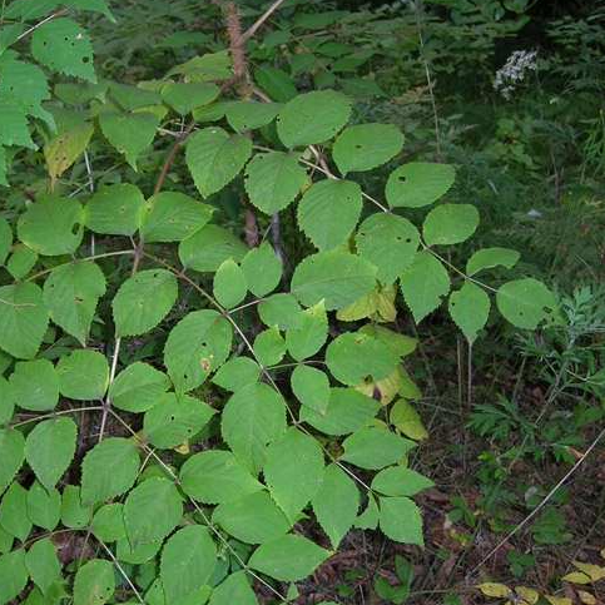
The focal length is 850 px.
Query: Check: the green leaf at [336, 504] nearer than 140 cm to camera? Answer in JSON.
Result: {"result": true}
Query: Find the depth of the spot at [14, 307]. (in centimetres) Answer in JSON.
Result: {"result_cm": 105.1}
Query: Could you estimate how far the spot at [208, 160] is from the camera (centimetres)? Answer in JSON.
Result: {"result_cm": 100.6}
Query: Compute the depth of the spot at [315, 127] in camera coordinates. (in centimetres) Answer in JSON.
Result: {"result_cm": 99.1}
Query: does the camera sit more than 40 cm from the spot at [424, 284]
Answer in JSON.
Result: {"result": true}
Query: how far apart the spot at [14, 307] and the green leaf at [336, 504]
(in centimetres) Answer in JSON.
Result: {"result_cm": 46.1}
